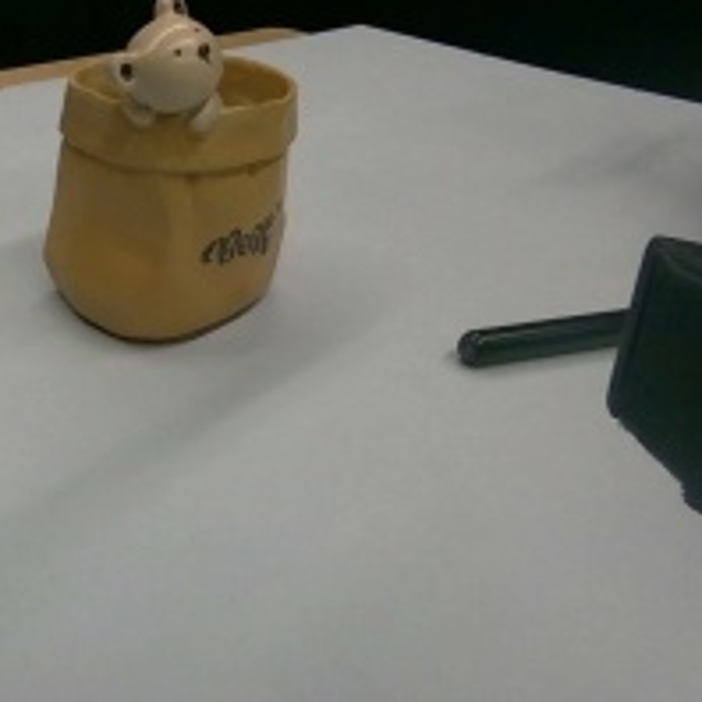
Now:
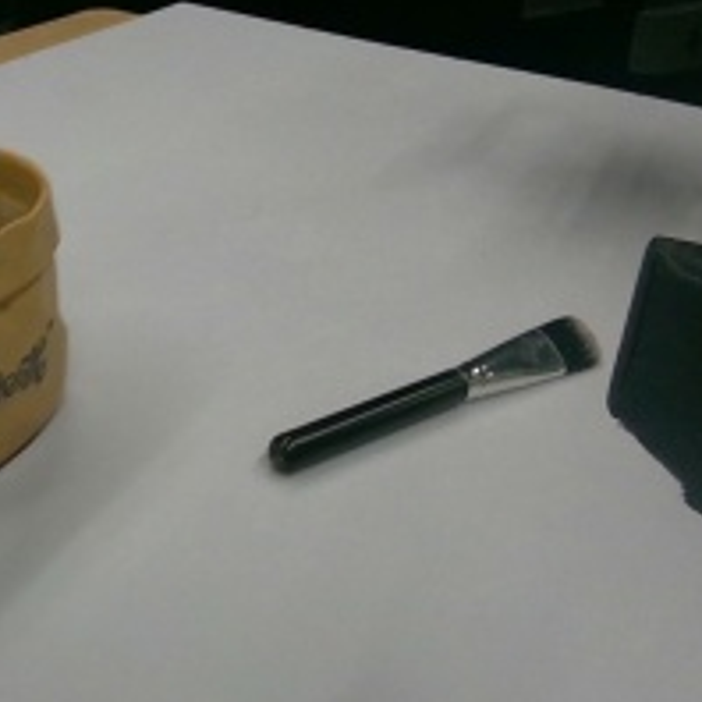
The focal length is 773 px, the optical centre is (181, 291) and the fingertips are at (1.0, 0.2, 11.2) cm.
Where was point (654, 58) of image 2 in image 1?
out of view
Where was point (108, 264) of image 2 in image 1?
[302, 205]
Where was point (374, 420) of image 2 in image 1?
[555, 335]
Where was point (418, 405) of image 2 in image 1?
[591, 332]
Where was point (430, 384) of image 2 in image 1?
[602, 318]
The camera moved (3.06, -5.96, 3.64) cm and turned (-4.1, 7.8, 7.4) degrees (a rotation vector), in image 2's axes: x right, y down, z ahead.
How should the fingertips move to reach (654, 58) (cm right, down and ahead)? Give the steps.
Same point in image 1: out of view, so can't triangulate
Depth ≈ 29.2 cm
Right of the camera ≈ 18.1 cm
Down from the camera ≈ -8.9 cm
Offset = (right, down, depth) - fingertips = (18.1, -8.9, 29.2) - (1.0, 0.2, 11.2) = (17.1, -9.1, 18.0) cm
Is that point where the fingertips would close? no
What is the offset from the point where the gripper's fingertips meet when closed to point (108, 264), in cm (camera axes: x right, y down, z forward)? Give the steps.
Same point in image 1: (302, 205)
Lens distortion: small
With the camera's turn undone = (302, 205) rotated by (4.1, -7.8, -7.4) degrees = (181, 142)
Disparity in y = 142 - 264 = -122 px
Pixels from centre = 142 - 291 = -149 px
Depth = (focal length * move down - pixels from centre * move ahead) / disparity = (773 * (-5.96) - (-149) * 3.64) / (-122) = (-4607.08 - (-542.36)) / (-122) = -4064.72 / (-122) = 33.3 cm
Right of the camera = (x - centre x) * depth / focal length = (108 - 181) * 33.3 / 773 = -3.1 cm
Down from the camera = (y - centre y) * depth / focal length = (264 - 291) * 33.3 / 773 = -1.2 cm
Offset = (right, down, depth) - fingertips = (-3.1, -1.2, 33.3) - (1.0, 0.2, 11.2) = (-4.1, -1.4, 22.1) cm
Is that point where the fingertips would close? no
